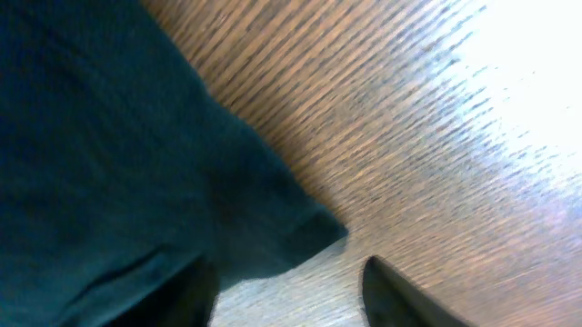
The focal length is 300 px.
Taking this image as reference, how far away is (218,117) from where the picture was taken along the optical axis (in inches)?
3.11

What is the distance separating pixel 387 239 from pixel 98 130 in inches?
3.81

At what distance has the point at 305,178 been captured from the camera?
0.09m

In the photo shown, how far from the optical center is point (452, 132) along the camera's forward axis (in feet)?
0.26

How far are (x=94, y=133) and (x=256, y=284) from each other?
81mm

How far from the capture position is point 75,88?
76 mm

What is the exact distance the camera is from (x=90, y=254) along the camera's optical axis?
111 mm

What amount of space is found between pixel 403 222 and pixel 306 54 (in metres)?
0.06

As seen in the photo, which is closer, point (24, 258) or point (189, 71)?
point (189, 71)

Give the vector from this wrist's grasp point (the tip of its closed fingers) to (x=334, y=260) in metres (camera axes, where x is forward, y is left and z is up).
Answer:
(0.014, -0.017, -0.001)

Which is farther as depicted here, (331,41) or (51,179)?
(51,179)

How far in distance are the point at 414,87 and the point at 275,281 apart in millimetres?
88

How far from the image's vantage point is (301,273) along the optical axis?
114 mm

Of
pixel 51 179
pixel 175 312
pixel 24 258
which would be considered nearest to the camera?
pixel 175 312

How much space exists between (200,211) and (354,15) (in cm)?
7.2

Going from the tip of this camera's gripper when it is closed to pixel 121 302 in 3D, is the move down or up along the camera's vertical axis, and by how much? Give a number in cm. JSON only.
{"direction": "down", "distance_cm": 2.6}

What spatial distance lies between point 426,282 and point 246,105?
96 mm

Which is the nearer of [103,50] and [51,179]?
[103,50]

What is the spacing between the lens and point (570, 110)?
74 millimetres

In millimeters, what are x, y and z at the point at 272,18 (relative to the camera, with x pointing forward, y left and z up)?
(66, 4, 32)

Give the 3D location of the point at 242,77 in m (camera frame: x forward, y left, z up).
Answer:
(0.074, 0.012, 0.021)

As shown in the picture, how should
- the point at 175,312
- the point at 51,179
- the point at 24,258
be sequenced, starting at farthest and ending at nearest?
the point at 24,258, the point at 51,179, the point at 175,312

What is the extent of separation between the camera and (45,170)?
91 mm

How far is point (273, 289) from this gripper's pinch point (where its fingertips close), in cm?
3.2

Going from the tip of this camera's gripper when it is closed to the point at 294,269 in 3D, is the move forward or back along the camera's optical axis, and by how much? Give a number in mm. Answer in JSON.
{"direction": "forward", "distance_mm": 19}

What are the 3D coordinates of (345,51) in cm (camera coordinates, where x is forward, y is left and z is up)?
(6.9, -1.3, 2.6)

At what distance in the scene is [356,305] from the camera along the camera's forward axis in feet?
0.41
